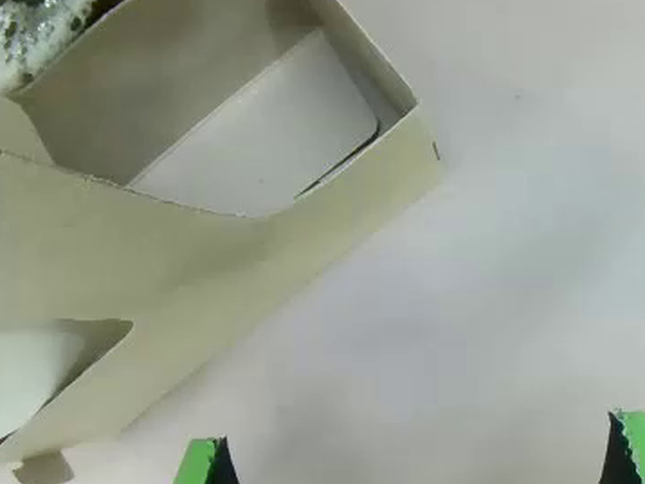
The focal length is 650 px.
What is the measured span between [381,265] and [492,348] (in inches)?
2.04

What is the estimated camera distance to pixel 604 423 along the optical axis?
0.215 metres

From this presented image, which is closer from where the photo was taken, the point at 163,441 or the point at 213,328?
the point at 213,328

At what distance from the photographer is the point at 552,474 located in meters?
0.217

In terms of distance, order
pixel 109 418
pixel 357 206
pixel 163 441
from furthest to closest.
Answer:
1. pixel 163 441
2. pixel 109 418
3. pixel 357 206

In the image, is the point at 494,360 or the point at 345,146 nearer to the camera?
the point at 494,360

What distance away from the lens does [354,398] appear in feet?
0.790

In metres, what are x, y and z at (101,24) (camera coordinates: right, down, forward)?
(-0.075, -0.073, 0.203)

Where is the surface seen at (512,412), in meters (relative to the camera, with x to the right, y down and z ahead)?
(0.068, 0.062, 0.224)

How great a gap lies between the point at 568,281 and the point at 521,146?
5.4cm

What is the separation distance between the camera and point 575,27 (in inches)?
9.29

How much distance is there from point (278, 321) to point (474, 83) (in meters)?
0.120

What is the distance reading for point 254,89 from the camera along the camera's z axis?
0.268 metres

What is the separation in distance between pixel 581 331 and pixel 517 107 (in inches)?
3.48

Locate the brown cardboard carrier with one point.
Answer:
(220, 215)

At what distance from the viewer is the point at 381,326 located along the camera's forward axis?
0.241 m

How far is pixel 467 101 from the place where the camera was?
0.244 m

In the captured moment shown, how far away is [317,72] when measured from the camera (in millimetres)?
261
